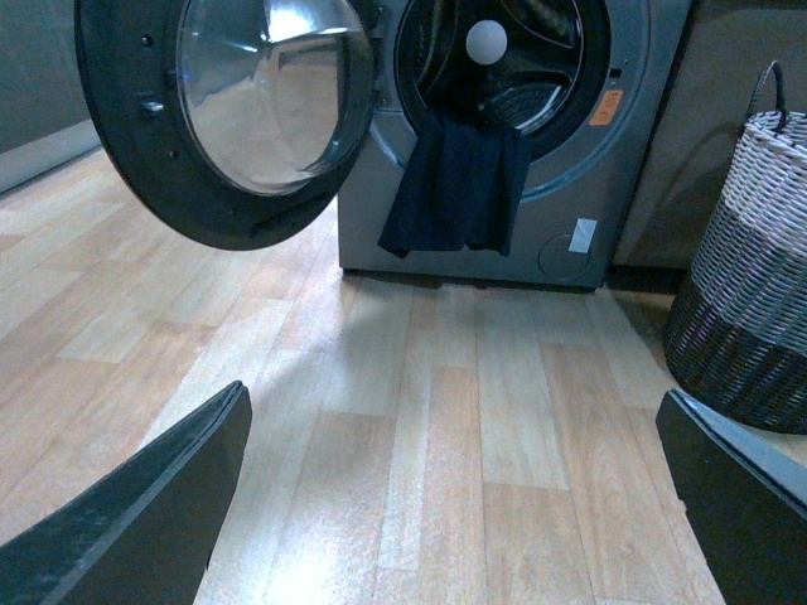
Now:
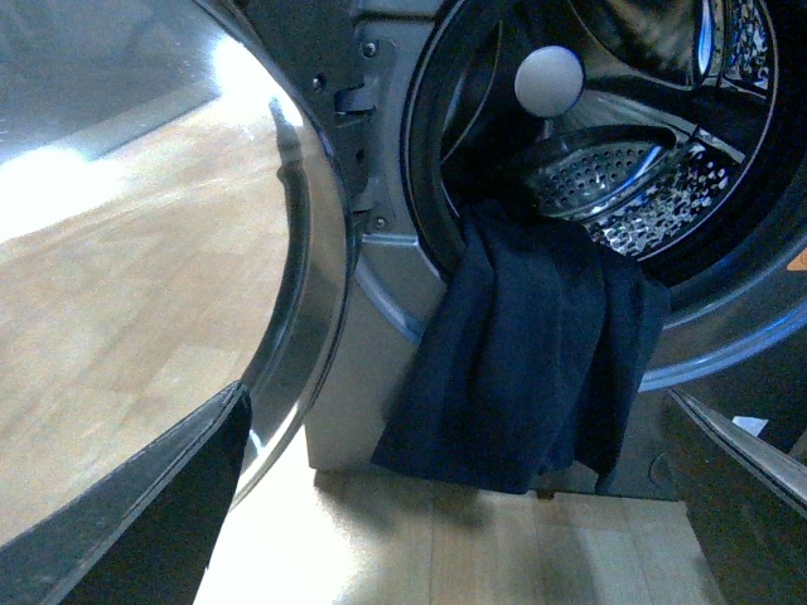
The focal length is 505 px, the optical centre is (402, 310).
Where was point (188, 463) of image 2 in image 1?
on the gripper
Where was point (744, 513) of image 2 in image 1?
on the gripper
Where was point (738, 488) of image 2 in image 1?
on the gripper
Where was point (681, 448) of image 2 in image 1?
on the gripper
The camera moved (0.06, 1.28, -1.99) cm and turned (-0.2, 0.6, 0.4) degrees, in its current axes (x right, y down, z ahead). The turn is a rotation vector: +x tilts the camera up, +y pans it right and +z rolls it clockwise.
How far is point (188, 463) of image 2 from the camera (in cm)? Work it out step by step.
In image 1: it moves with the camera, so can't triangulate
Depth by eye ≈ 7.4 cm
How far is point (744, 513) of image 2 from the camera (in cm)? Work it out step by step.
In image 1: it moves with the camera, so can't triangulate
Depth by eye ≈ 7.7 cm
